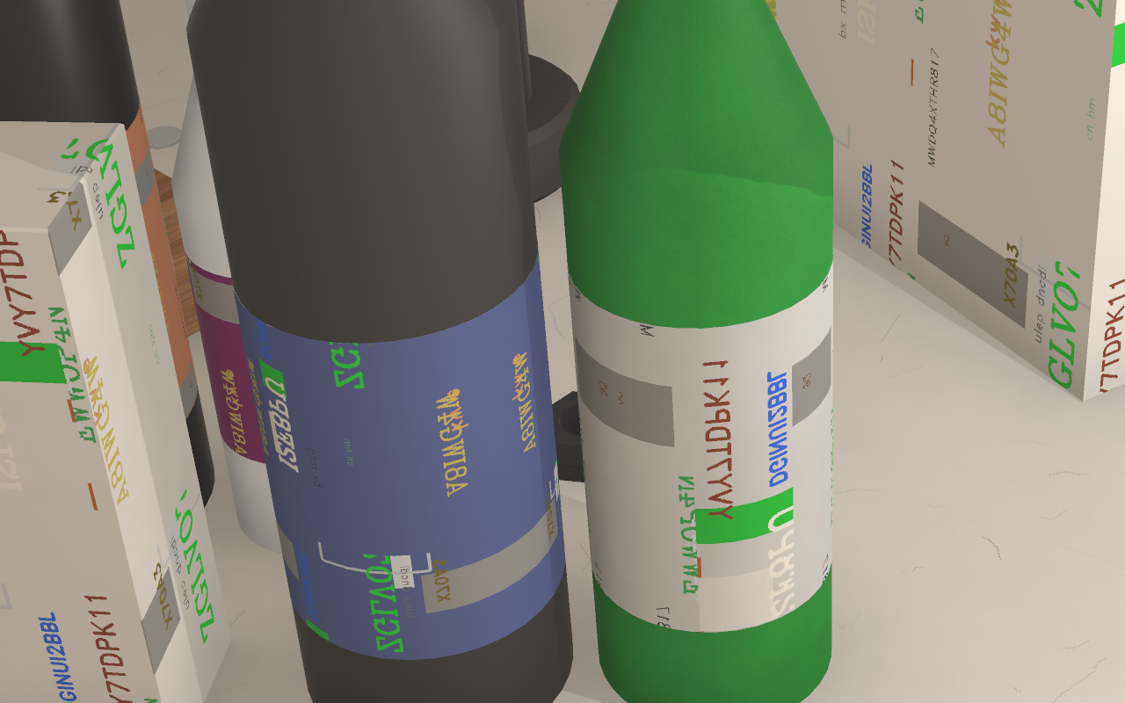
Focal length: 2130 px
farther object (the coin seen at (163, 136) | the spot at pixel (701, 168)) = coin seen at (163, 136)
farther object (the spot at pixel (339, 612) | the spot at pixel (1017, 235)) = spot at pixel (1017, 235)
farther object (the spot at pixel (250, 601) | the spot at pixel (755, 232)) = spot at pixel (250, 601)
